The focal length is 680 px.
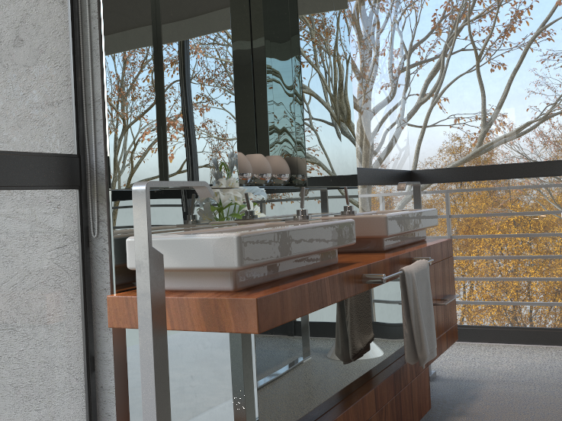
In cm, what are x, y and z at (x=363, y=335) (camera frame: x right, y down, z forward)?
(28, 42, 227)

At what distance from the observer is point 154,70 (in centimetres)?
201

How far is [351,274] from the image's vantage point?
207 centimetres

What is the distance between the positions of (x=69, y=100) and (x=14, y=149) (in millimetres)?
862

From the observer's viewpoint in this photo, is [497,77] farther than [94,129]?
Yes

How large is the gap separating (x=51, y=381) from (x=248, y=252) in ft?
13.1

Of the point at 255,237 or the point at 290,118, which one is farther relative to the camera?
the point at 290,118

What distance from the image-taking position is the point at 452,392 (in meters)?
3.14

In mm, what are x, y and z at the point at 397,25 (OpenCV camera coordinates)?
(2783, -4412, 15867)

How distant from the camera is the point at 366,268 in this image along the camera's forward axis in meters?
2.19

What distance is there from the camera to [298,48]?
285 cm

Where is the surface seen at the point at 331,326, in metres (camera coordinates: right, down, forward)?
(0.15, 0.35, 2.05)

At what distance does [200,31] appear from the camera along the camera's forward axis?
7.22 feet

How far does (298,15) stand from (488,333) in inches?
92.1

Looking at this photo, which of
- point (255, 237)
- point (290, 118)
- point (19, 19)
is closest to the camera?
point (255, 237)

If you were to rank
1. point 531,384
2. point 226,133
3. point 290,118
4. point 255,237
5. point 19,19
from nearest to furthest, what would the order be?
1. point 255,237
2. point 226,133
3. point 290,118
4. point 531,384
5. point 19,19

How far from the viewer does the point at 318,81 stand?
300 cm

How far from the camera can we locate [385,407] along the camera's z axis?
2.29 metres

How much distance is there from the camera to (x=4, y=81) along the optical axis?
5.43 meters

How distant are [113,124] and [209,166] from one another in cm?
44

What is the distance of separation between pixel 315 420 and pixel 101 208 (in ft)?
2.74

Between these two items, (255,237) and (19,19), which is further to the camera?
(19,19)

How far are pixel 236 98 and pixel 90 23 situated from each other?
104 centimetres
